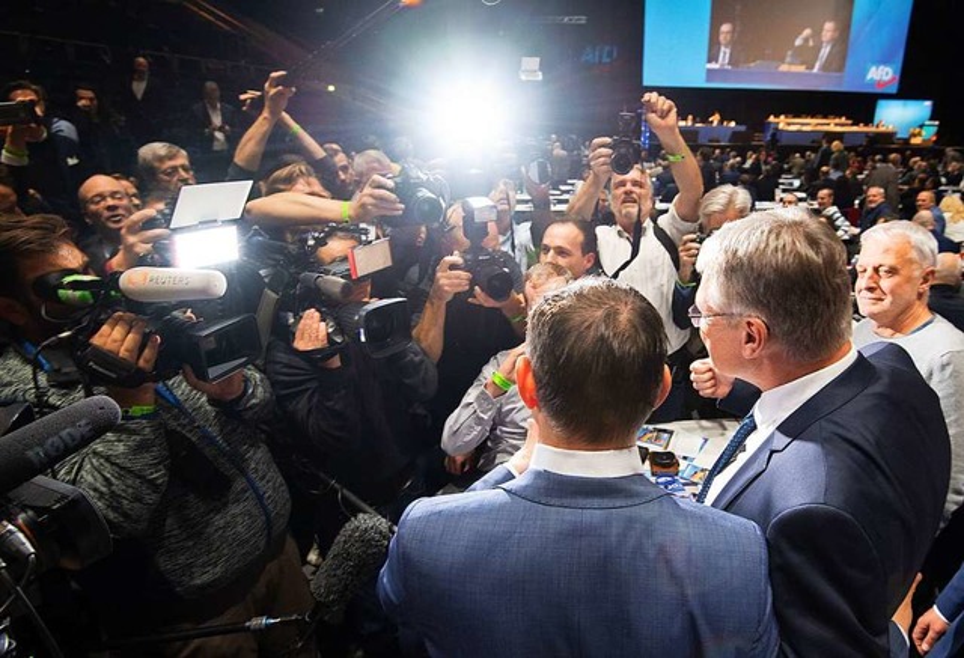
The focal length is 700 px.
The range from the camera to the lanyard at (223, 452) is 49.7 inches.
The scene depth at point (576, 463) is 31.8 inches.
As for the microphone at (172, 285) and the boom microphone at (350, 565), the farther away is the boom microphone.
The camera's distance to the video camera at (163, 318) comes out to 40.8 inches.
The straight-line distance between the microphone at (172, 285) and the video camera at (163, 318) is 3.3 inches.
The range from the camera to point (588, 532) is 30.4 inches.
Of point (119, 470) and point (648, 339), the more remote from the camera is point (119, 470).
